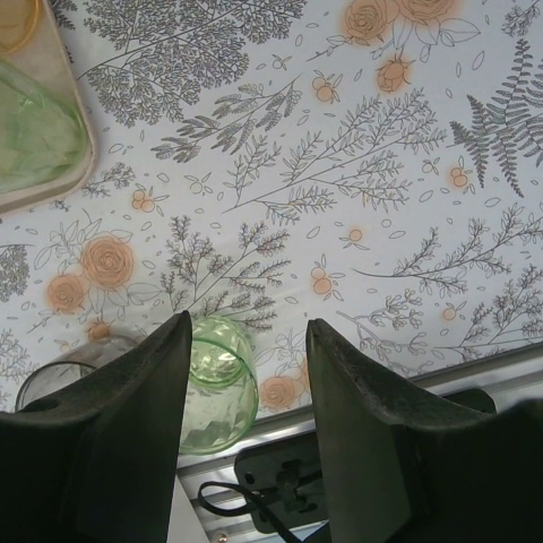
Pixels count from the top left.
The tray near x=86, y=163 — left of the gripper or not?
yep
remaining gripper advance to the tray near x=86, y=163?
17.3 cm
